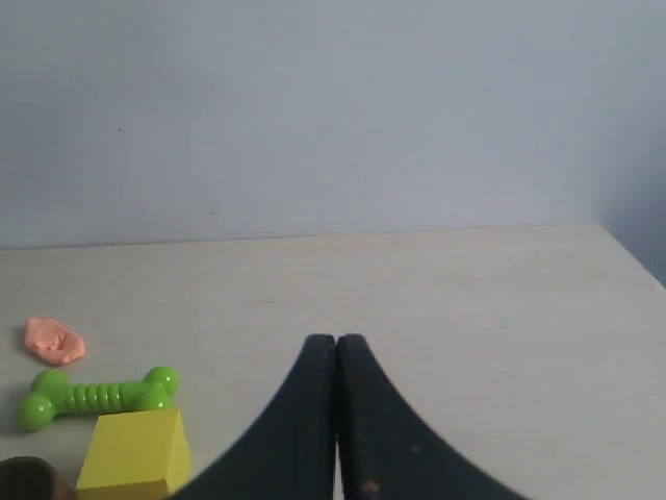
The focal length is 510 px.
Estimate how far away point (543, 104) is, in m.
0.64
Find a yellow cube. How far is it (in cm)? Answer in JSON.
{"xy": [137, 460], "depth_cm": 36.6}
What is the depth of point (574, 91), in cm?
63.2
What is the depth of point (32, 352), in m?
0.54
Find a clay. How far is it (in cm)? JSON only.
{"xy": [52, 341], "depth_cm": 54.6}
